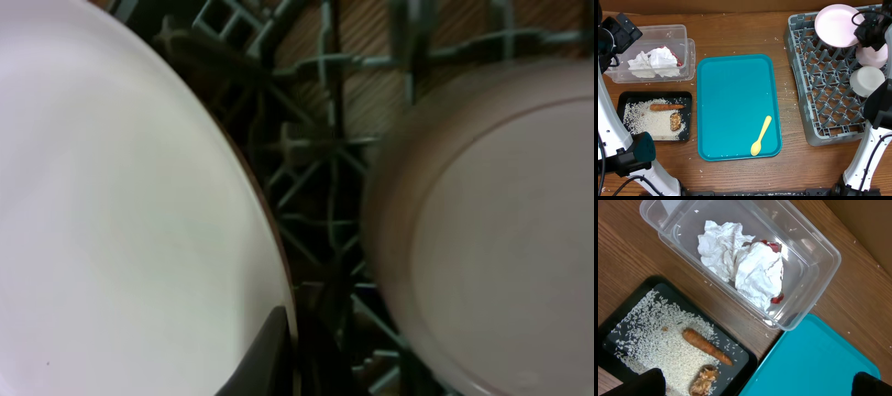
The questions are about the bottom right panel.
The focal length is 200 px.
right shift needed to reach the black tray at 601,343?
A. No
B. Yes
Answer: A.
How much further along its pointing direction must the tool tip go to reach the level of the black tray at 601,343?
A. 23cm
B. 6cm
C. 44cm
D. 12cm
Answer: A.
